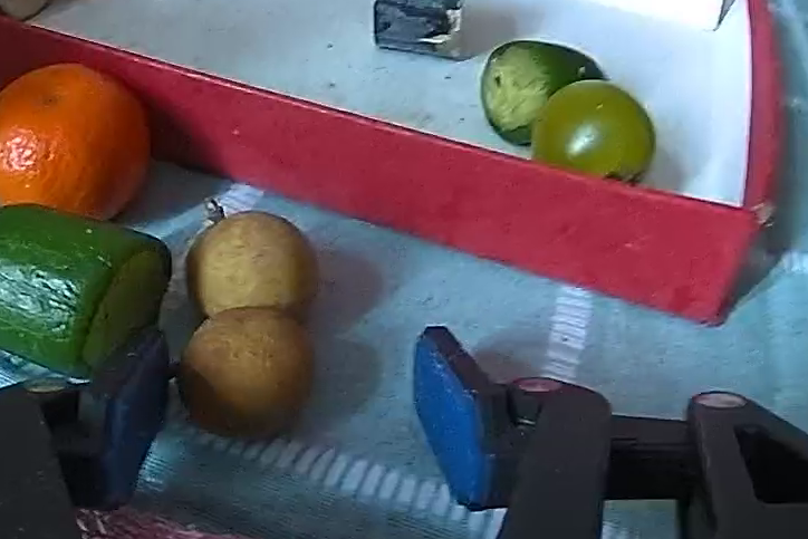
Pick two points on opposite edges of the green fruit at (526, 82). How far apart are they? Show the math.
Actual span ~ 3.3 cm
Endpoints: (487, 118), (567, 46)
Span in pixels = sqrt((567 - 487)**2 + (118 - 46)**2) = 108 px
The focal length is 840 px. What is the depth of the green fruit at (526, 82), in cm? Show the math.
Depth = focal length * actual span / span in pixels = 840 * 3.3 / 108 = 25.7 cm
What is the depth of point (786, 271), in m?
0.201
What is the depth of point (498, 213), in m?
0.192
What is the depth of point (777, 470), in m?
0.074
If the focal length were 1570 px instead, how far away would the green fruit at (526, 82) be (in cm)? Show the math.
Depth = focal length * actual span / span in pixels = 1570 * 3.3 / 108 = 48.0 cm
